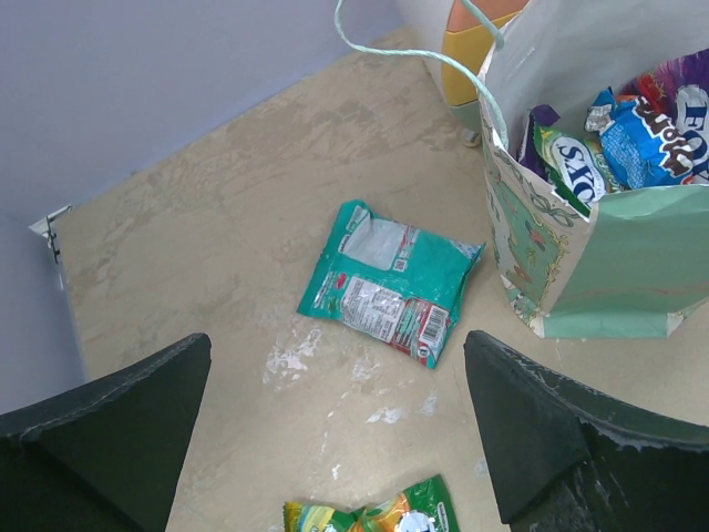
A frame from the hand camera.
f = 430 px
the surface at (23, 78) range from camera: 45.4cm
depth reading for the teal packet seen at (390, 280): 42.0cm
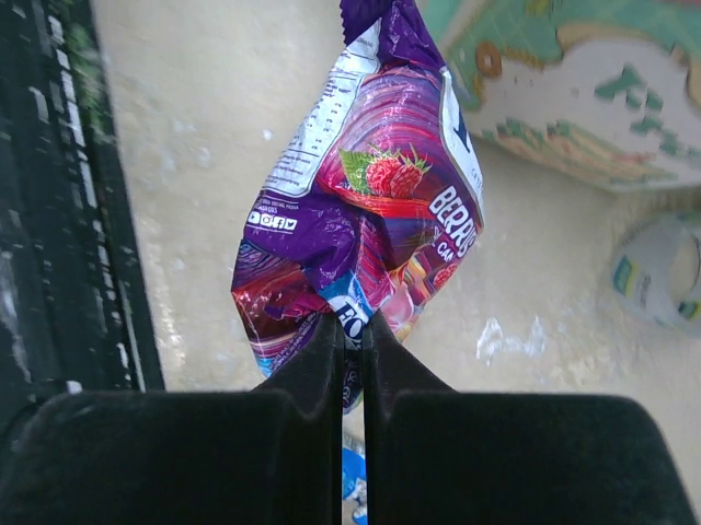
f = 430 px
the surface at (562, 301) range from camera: 34.3cm
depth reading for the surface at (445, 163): 13.1cm
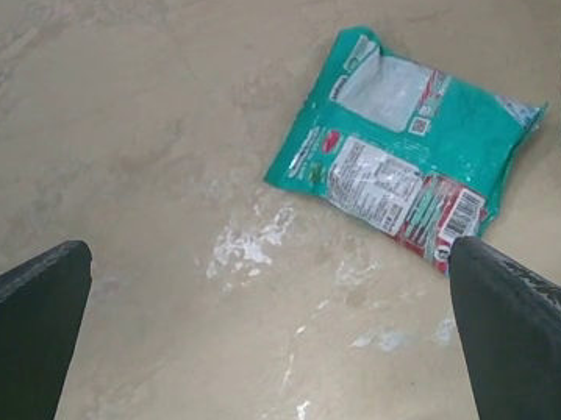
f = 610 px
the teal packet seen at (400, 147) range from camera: 40.4cm
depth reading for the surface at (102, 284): 46.9cm
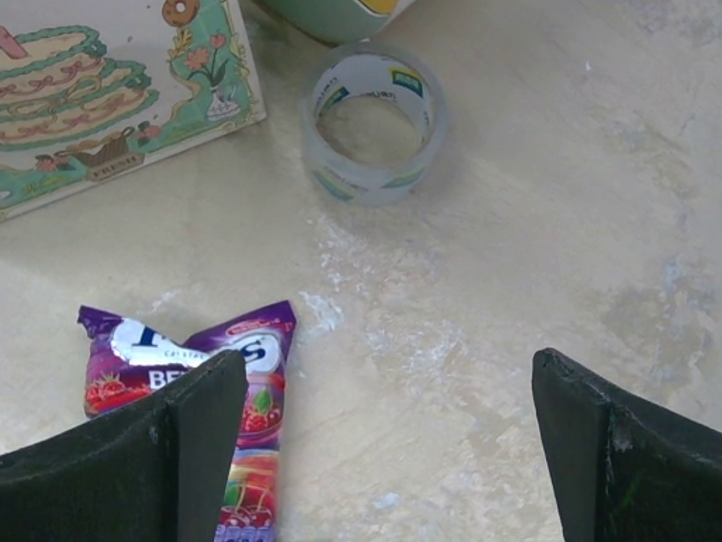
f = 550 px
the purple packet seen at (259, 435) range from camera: 30.3cm
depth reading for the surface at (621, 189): 40.2cm
